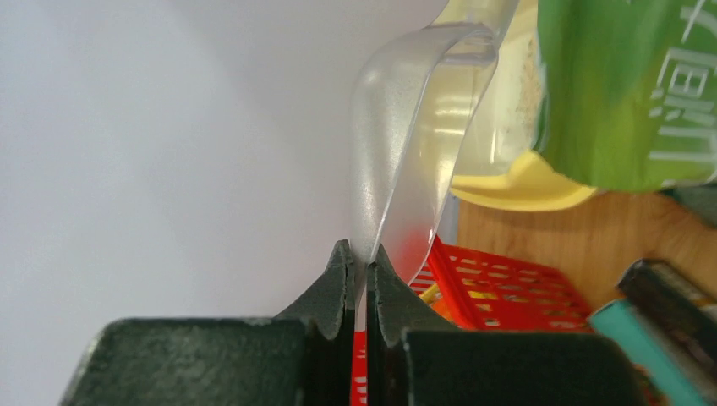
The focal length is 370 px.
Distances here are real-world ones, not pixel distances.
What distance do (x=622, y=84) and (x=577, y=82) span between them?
3.7 cm

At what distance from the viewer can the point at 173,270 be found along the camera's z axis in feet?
1.780

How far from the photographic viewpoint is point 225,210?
0.567 m

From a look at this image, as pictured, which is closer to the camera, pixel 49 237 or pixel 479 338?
pixel 479 338

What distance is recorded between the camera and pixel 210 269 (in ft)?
1.846

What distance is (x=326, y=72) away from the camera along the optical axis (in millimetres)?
621

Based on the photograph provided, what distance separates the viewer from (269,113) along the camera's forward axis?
23.05 inches

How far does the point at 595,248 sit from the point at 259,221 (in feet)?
1.576

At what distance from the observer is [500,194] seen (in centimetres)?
43.5

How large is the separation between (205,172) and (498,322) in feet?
1.483

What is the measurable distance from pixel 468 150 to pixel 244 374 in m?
0.638

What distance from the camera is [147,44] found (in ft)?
1.677

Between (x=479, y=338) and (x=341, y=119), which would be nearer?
(x=479, y=338)

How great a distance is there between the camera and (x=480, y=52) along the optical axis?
0.491 feet

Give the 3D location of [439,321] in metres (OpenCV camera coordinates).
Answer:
(0.015, 0.023, 0.074)

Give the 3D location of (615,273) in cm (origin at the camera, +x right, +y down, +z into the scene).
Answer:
(29.9, 8.0, 43.2)

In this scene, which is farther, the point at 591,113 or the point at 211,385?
the point at 591,113
